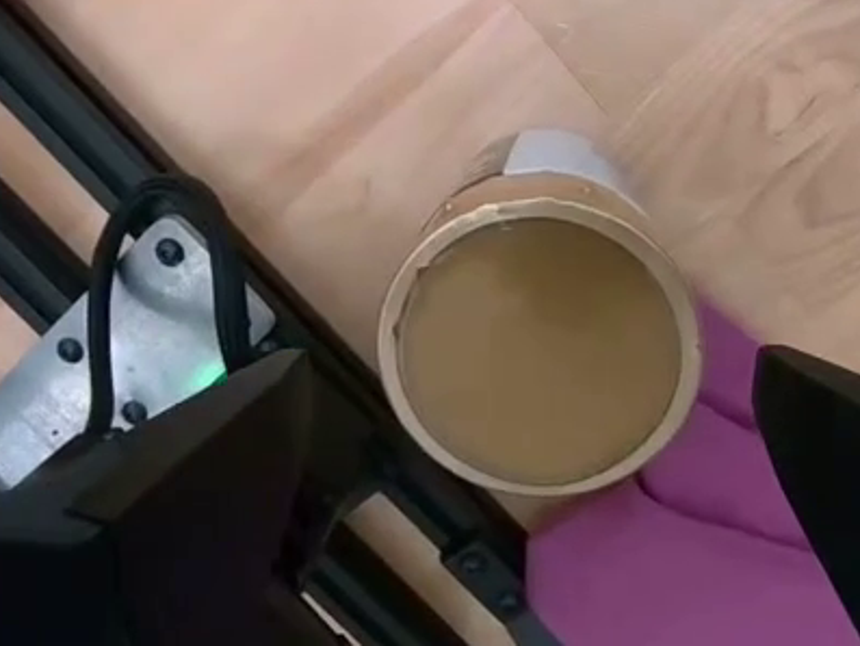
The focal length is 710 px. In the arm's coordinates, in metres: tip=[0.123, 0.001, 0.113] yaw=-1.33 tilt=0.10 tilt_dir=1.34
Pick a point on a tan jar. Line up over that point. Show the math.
Tan jar: at (542, 347)
Where the gripper would land: (523, 332)
Error right in the image ≈ 0.004 m
Error up in the image ≈ -0.002 m
Image right, in the arm's axes = (cos(yaw), sin(yaw)) = (cos(-1.33), sin(-1.33)) = (0.238, -0.971)
Image up, in the arm's axes = (-sin(yaw), cos(yaw)) = (0.971, 0.238)
Move = error right × image right + error up × image up = 0.004 × (0.238, -0.971) + (-0.002) × (0.971, 0.238) = (-0.001, -0.004) m
New position = tip + move = (0.123, 0.001) + (-0.001, -0.004) = (0.122, -0.003) m
Length of the move = √((-0.001)² + (-0.004)²) = 0.004 m
Already lined up (within 0.02 m)? 0.004 < 0.02, so yes
